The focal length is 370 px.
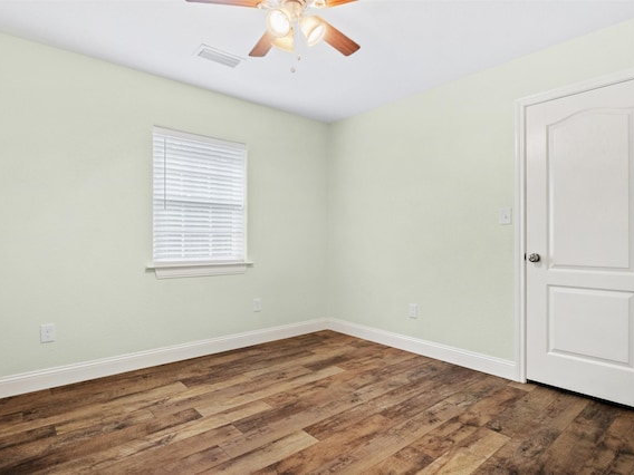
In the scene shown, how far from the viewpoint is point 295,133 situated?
434 centimetres

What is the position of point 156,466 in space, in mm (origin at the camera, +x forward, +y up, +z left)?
(1811, -1115, 779)

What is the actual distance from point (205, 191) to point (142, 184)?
0.58 m

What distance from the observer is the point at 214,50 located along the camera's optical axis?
9.28 feet

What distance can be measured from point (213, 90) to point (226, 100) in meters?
0.16

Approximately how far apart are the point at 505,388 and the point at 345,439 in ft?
4.72

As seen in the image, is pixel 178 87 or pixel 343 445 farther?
pixel 178 87

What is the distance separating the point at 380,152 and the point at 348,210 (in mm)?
761

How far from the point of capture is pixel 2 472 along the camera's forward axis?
177cm

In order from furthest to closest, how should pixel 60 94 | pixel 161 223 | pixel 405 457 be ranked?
pixel 161 223 > pixel 60 94 > pixel 405 457

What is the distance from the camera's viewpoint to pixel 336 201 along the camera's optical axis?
14.9ft

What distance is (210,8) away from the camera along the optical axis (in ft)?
7.61

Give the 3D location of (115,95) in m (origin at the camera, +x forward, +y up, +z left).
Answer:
(3.06, 1.17, 1.65)

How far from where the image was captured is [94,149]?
295 centimetres

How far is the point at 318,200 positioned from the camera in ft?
14.9

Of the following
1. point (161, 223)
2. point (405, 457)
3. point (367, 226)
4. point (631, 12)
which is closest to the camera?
point (405, 457)

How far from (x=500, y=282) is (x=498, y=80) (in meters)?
1.65

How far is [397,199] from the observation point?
3848 millimetres

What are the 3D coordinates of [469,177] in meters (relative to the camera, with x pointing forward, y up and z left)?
(3.25, 0.52, -1.33)

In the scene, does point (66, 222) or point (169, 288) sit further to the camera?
point (169, 288)

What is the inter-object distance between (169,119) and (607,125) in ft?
11.2

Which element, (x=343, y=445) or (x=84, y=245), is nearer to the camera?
(x=343, y=445)

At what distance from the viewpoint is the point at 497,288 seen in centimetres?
307
